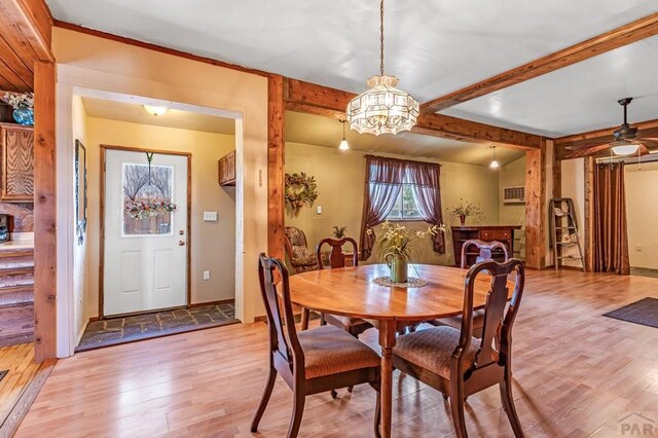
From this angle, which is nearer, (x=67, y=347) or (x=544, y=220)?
(x=67, y=347)

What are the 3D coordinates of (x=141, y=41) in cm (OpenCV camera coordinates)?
(-161, -152, 289)

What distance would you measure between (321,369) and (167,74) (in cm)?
286

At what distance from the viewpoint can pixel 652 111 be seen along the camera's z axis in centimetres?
499

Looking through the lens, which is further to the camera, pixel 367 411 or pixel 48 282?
pixel 48 282

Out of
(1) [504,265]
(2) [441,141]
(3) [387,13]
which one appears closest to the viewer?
(1) [504,265]

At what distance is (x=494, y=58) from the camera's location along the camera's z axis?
3.24 metres

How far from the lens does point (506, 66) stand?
342 cm

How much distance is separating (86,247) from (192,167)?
1.48m

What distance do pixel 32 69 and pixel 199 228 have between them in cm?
224

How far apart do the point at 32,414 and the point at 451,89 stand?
466 centimetres

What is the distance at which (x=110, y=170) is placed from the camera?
389 cm

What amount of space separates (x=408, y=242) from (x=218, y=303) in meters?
3.22

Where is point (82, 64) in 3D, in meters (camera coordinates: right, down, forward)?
(-1.96, -1.23, 2.68)

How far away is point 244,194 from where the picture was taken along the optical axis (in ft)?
11.2

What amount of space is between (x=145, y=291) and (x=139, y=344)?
1302 millimetres

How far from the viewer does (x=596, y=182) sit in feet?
21.2

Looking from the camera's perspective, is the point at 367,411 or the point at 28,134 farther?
the point at 28,134

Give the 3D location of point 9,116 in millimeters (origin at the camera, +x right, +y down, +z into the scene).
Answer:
(-3106, -995, 3277)

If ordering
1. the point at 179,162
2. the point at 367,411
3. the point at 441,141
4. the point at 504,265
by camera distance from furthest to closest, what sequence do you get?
the point at 441,141 > the point at 179,162 > the point at 367,411 > the point at 504,265

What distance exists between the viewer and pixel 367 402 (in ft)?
6.78

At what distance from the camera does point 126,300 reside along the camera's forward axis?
3.98m

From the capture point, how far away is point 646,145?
5.47 metres
